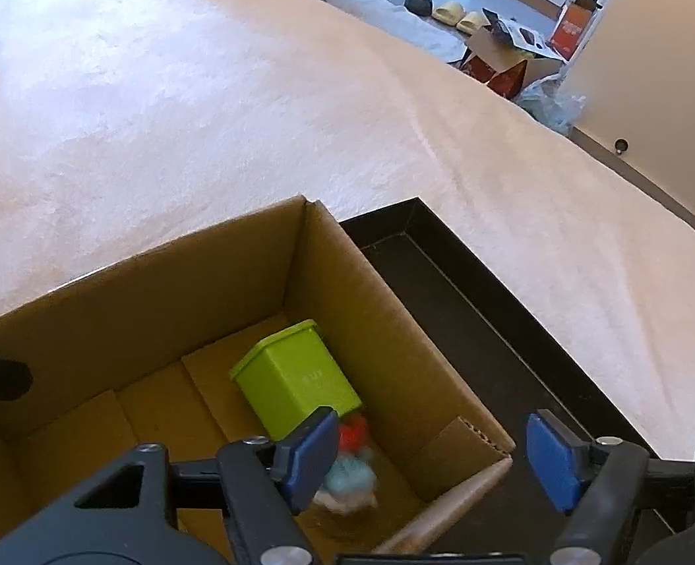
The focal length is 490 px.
**What's the straight distance from the spot at (263, 135) over to the black tray located at (483, 312)? Use inches.**
9.5

**How far is the green container from me, looking through this camera? Use inches.**
8.7

**Depth to the spot at (104, 161), please. Use inches.**
13.9

**Distance from the spot at (237, 514) to the spot at (279, 313)? Use inches.**
8.9

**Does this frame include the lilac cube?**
Nope.

